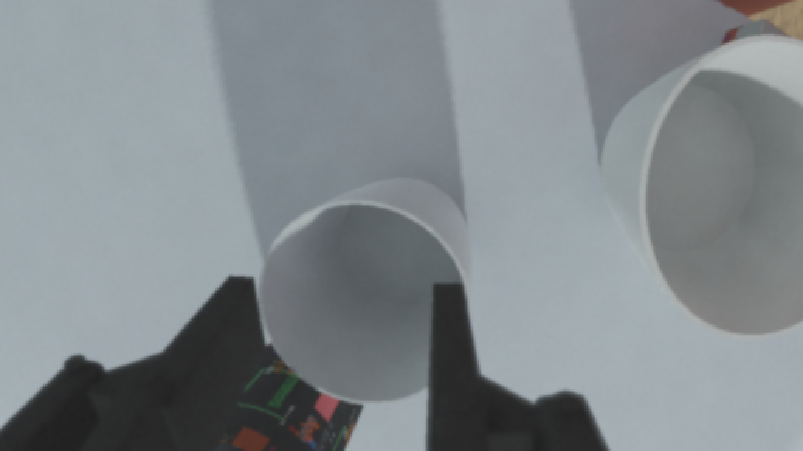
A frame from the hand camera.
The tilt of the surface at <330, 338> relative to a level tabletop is 89°.
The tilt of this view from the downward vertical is 15°.
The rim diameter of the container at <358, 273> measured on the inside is 67 mm.
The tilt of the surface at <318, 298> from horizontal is 88°.
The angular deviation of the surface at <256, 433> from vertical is 0°.
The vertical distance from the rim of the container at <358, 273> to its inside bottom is 88 mm.
